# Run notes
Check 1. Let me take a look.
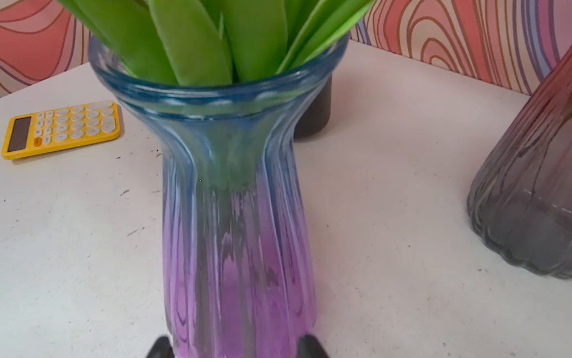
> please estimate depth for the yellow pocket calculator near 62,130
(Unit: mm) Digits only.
434
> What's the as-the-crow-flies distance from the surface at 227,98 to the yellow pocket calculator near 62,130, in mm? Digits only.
426
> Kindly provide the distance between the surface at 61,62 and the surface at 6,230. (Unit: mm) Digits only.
398
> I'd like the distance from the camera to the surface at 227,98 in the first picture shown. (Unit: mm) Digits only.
109
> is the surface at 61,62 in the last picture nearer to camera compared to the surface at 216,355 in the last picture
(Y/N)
N
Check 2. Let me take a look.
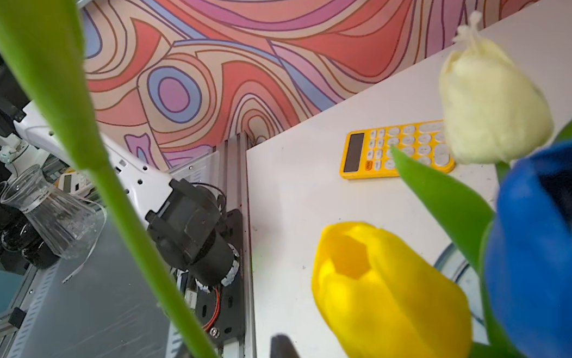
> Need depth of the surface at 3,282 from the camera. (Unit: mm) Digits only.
1149
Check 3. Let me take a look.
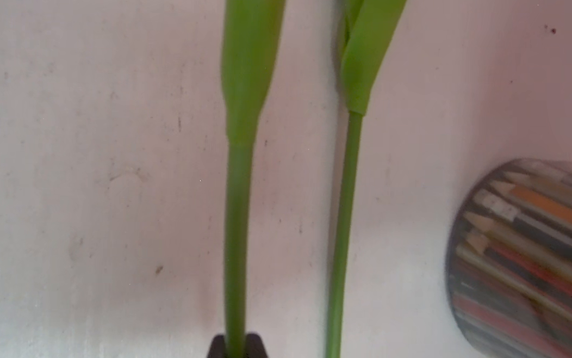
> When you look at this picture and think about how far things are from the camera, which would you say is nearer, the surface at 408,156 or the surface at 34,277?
surface at 34,277
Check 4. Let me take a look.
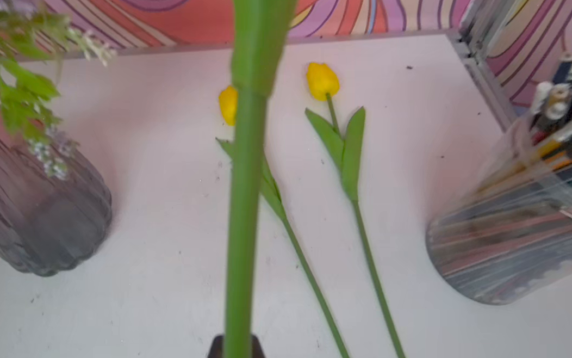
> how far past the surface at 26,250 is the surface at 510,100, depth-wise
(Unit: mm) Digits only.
227
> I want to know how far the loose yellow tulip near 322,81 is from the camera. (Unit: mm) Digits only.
435
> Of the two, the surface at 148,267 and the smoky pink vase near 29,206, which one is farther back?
surface at 148,267
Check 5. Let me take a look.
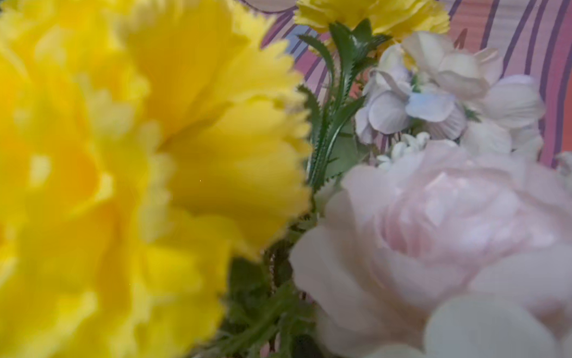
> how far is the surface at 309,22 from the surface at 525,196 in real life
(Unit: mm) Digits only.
141
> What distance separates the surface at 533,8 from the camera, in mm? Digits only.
350
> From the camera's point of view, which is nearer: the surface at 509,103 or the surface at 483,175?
surface at 483,175
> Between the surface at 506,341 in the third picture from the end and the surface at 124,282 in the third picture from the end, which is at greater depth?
surface at 506,341 in the third picture from the end
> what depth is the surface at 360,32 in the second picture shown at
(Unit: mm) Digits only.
667
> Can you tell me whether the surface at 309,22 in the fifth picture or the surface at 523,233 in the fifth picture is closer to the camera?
surface at 523,233 in the fifth picture
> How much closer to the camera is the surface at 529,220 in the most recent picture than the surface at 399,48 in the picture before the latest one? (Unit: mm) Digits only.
431
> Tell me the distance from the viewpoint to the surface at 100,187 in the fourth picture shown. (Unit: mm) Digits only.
320
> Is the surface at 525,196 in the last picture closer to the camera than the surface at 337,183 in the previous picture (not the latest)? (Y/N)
Y
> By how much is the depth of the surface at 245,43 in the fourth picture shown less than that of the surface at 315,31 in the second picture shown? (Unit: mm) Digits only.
587
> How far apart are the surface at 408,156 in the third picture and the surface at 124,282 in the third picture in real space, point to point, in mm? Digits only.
114
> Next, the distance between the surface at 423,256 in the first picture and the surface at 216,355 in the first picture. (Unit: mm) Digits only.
205
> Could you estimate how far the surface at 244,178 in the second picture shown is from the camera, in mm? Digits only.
655
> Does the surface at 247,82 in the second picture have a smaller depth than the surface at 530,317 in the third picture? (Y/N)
N
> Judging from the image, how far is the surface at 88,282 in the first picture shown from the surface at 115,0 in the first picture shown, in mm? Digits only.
281
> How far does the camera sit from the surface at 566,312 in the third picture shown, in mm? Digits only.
133
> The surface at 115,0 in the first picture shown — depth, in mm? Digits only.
89
